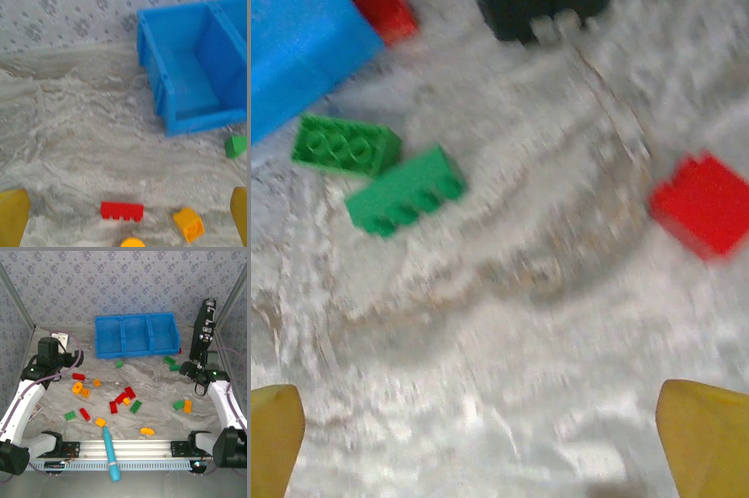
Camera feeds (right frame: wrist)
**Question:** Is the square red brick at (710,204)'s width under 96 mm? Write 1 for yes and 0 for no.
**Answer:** 1

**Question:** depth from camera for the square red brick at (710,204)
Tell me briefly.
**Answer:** The depth is 180 mm.

